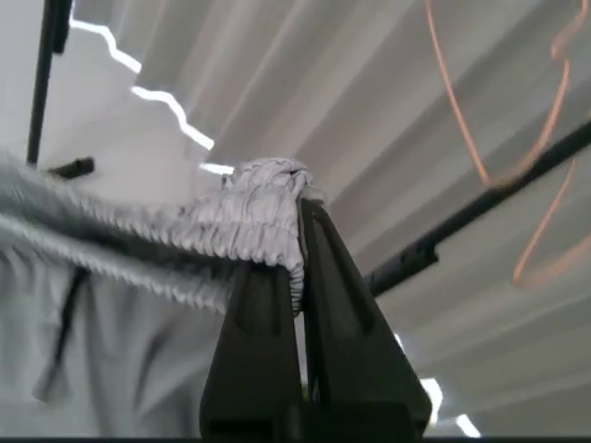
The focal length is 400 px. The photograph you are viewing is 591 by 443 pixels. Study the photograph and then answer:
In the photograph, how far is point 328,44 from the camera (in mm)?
1108

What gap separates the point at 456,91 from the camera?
100.4 cm

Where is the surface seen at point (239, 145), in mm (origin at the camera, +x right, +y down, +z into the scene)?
(-198, -266, 1390)

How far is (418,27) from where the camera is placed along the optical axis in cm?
98.3

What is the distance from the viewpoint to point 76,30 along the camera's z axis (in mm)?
1444

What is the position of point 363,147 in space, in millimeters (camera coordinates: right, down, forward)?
(194, -215, 1172)

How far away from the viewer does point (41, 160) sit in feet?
3.529

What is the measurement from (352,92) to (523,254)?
2.043ft

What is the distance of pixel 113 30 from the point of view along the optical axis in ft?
4.870

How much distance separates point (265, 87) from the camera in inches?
49.03

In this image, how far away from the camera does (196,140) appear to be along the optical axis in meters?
1.474

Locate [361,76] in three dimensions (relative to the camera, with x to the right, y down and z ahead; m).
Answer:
(0.176, -0.391, 1.096)

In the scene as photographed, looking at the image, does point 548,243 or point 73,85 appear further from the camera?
point 73,85

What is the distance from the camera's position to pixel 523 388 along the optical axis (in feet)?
4.017

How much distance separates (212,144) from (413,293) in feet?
2.779

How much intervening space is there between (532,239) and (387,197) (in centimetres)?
37.6

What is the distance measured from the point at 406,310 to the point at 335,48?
84.7 centimetres

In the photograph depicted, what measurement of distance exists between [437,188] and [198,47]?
2.957 feet

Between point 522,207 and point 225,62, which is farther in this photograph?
point 225,62

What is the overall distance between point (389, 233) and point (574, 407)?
701 mm
